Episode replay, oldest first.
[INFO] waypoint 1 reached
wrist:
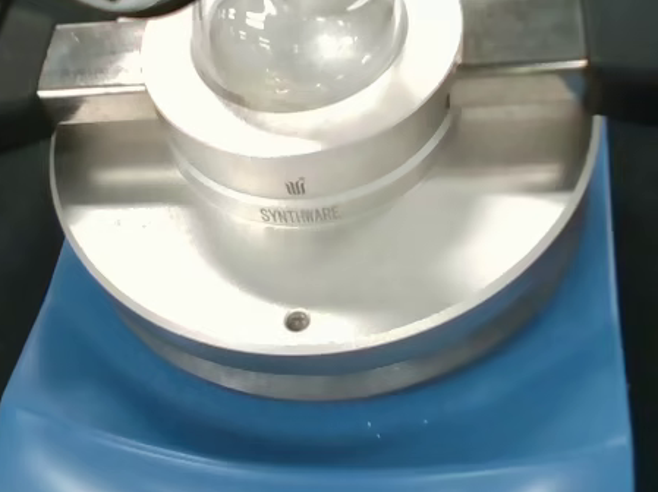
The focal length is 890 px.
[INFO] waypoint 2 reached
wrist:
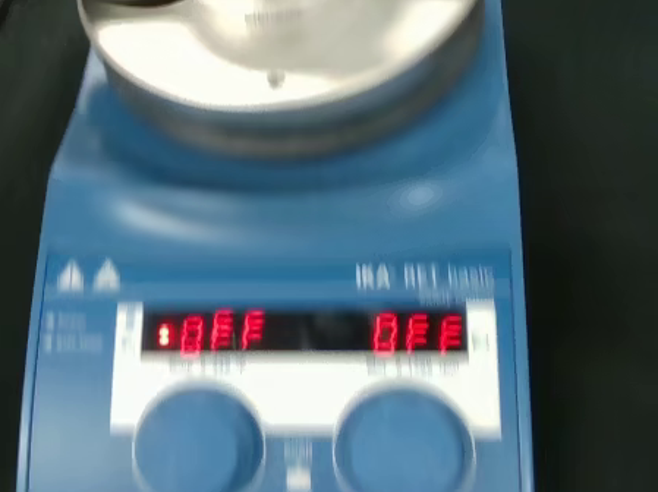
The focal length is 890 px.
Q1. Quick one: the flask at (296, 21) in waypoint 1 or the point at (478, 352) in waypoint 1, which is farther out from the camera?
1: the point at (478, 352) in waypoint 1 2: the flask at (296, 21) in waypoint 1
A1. 1: the point at (478, 352) in waypoint 1

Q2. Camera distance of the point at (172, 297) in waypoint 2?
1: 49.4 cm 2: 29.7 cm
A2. 2: 29.7 cm

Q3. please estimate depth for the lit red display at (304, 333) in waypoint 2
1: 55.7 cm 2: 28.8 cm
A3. 2: 28.8 cm

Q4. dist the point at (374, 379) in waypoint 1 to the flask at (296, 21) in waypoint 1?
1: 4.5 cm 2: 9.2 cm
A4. 2: 9.2 cm

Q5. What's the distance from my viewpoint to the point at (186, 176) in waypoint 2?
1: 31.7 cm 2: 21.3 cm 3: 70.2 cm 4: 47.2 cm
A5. 1: 31.7 cm

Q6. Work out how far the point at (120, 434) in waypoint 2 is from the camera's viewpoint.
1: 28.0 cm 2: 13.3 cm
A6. 1: 28.0 cm

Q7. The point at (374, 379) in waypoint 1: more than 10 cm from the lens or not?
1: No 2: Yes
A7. 2: Yes

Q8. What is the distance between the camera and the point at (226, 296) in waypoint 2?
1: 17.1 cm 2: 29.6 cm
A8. 2: 29.6 cm

